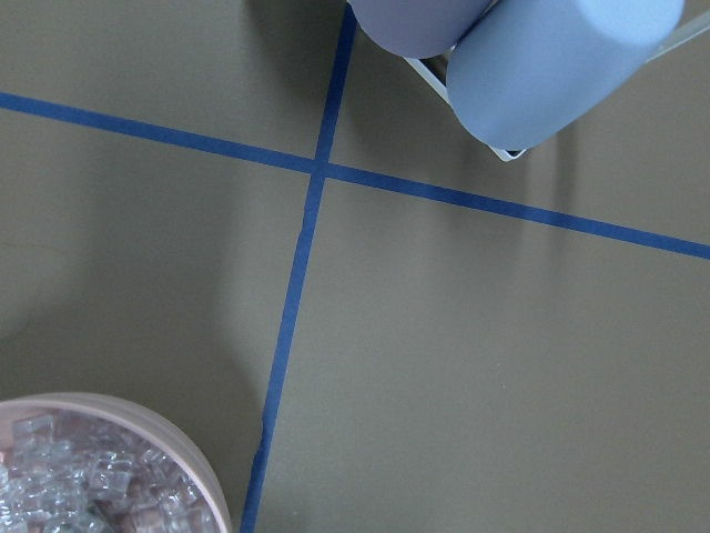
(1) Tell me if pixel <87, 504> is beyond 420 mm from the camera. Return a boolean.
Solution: False
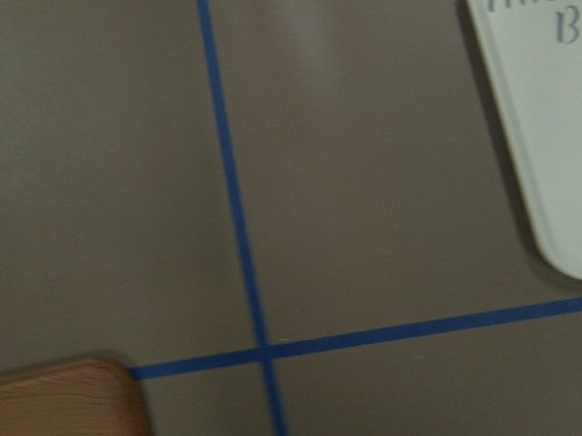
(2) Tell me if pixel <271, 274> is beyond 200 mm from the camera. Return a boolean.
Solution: True
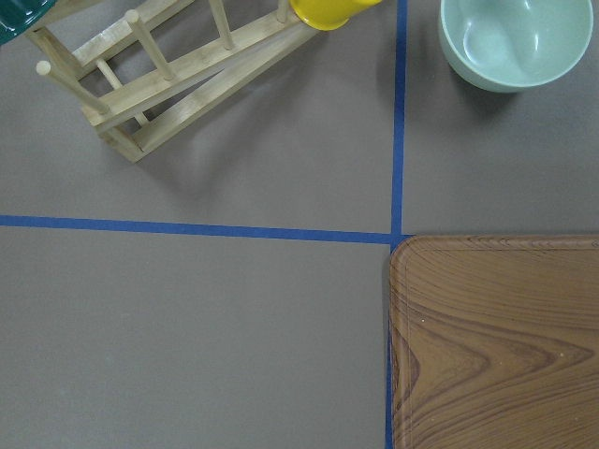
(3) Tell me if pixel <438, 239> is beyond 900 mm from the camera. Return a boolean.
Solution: False
